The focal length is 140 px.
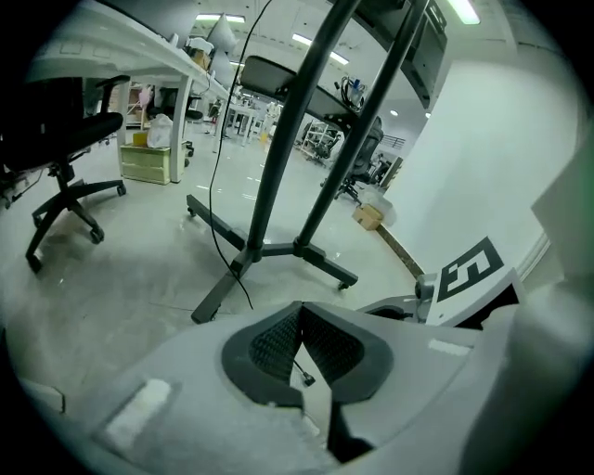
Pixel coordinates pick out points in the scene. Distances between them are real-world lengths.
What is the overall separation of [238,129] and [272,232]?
4009mm

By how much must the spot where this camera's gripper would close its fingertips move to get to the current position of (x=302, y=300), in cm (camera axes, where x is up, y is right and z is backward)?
(-19.2, 0.3, -39.2)

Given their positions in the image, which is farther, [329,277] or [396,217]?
[396,217]

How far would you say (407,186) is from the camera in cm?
115.4

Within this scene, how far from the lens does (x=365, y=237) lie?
1.184m

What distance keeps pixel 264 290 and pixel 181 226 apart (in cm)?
46.9

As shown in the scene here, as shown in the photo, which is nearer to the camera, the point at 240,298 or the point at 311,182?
the point at 240,298

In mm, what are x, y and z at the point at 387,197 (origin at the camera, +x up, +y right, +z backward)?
(421, 971, -1368)

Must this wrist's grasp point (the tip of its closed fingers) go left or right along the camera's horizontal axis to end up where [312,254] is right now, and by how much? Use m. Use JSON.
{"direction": "right", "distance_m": 0.044}

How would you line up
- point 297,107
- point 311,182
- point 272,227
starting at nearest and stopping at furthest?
1. point 297,107
2. point 272,227
3. point 311,182

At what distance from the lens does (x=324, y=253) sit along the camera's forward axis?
553mm

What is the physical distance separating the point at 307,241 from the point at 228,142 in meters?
3.049

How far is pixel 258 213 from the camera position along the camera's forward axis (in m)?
0.371

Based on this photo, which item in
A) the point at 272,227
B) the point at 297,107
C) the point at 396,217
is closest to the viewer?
the point at 297,107

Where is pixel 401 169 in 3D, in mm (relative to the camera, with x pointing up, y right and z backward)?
(707, 1091, -1222)

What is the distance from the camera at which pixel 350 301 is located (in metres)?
0.575

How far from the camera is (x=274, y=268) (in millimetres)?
568

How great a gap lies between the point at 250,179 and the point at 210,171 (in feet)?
1.210

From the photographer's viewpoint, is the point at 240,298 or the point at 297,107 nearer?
the point at 297,107

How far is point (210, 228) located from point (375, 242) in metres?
1.274

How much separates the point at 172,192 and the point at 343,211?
5.007 feet

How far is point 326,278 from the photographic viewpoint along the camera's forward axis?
0.634m

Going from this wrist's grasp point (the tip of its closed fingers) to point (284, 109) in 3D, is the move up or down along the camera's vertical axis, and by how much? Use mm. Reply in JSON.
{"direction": "up", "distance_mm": 317}

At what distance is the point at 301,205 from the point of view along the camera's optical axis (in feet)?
3.851

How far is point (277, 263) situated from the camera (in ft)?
1.943

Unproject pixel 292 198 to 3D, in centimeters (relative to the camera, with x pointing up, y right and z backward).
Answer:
(32.4, -5.7, -122.2)

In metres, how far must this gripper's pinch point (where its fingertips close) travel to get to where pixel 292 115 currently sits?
0.328
